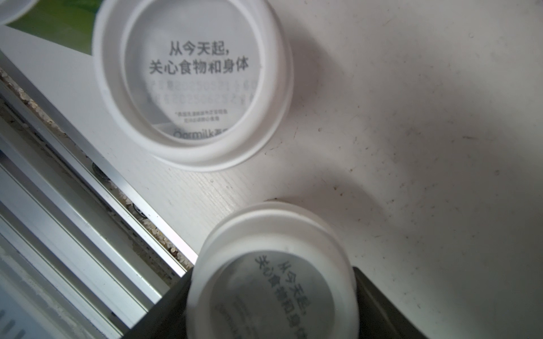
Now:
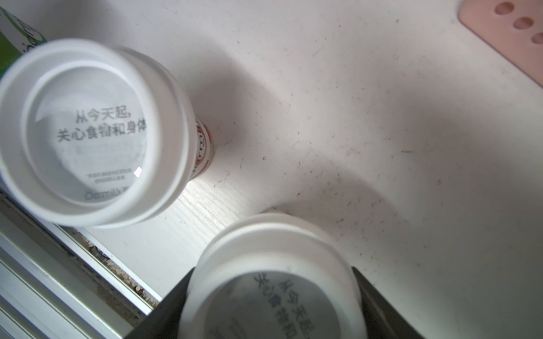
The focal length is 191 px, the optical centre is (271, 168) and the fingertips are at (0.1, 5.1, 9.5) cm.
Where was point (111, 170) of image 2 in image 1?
[204, 110]
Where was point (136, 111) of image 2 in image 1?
[236, 48]
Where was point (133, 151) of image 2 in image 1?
[229, 92]
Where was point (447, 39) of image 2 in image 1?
out of view
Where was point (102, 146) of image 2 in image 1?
[195, 83]
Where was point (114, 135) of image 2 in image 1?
[209, 73]
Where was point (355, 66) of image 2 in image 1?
[427, 41]
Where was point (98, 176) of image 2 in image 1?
[188, 116]
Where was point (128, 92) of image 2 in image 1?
[233, 25]
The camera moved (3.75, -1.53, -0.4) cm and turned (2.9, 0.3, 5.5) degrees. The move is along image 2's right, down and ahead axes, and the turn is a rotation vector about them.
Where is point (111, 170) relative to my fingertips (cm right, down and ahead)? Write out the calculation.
In image 1: (204, 110)
Lens distortion: small
Corrected for the turn = (204, 110) rotated by (-2.9, -0.3, -5.5) degrees = (199, 127)
Parallax in x = 199 - 111 = 88 px
Pixels from centre = 199 - 271 = -72 px
Depth = (focal length · move right - pixels from centre · move ahead) / parallax = (191 · 3.75 - (-72) · (-0.4)) / 88 = (716.25 - 28.8) / 88 = 687.45 / 88 = 7.8 cm
Right of the camera = (x - centre x) · depth / focal length = (111 - 271) · 7.8 / 191 = -6.5 cm
Down from the camera = (y - centre y) · depth / focal length = (170 - 168) · 7.8 / 191 = 0.1 cm
Offset = (right, down, depth) - fingertips = (-6.5, 0.1, 7.8) - (0.1, 5.1, 9.5) = (-6.6, -5.0, -1.7) cm
Is that point where the fingertips would close? no
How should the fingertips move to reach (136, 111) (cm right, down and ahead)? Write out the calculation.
In image 1: (236, 48)
Lens distortion: small
Corrected for the turn = (236, 48) rotated by (-2.9, -0.3, -5.5) degrees = (225, 65)
Parallax in x = 225 - 136 = 89 px
Pixels from centre = 225 - 271 = -46 px
Depth = (focal length · move right - pixels from centre · move ahead) / parallax = (191 · 3.75 - (-46) · (-0.4)) / 89 = (716.25 - 18.4) / 89 = 697.85 / 89 = 7.8 cm
Right of the camera ≈ -5.6 cm
Down from the camera ≈ -2.2 cm
Offset = (right, down, depth) - fingertips = (-5.6, -2.2, 7.8) - (0.1, 5.1, 9.5) = (-5.7, -7.3, -1.7) cm
Is that point where the fingertips would close? no
